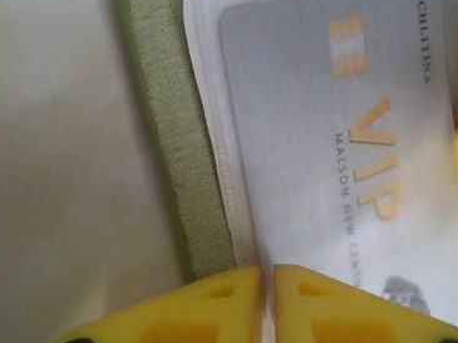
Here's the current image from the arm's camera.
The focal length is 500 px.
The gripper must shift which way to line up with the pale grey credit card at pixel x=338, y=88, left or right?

right

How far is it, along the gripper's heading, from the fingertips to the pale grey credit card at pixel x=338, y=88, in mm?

about 20 mm

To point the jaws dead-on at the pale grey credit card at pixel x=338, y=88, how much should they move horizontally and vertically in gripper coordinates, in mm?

right 14 mm and up 33 mm

